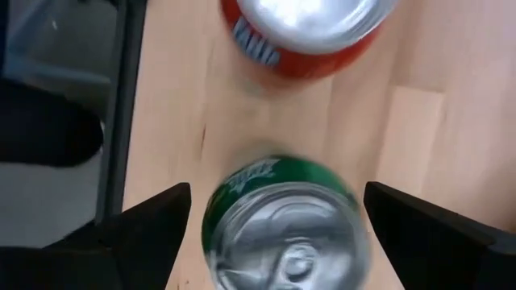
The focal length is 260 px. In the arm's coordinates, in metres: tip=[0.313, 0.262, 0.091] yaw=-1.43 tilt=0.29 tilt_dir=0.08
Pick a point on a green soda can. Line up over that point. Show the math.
Green soda can: at (281, 221)
Where the gripper would land: (281, 191)
Error right in the image ≈ -0.003 m
Error up in the image ≈ -0.005 m
Image right, in the arm's axes = (cos(yaw), sin(yaw)) = (cos(-1.43), sin(-1.43)) = (0.140, -0.990)
Image up, in the arm's axes = (-sin(yaw), cos(yaw)) = (0.990, 0.140)
Move = error right * image right + error up * image up = -0.003 * (0.140, -0.990) + (-0.005) * (0.990, 0.140) = (-0.005, 0.002) m
Target = tip + move = (0.313, 0.262) + (-0.005, 0.002) = (0.308, 0.264) m
Distance to move = sqrt((-0.005)^2 + 0.002^2) = 0.005 m
Lined up to begin with (within 0.02 m)? 0.005 < 0.02, so yes
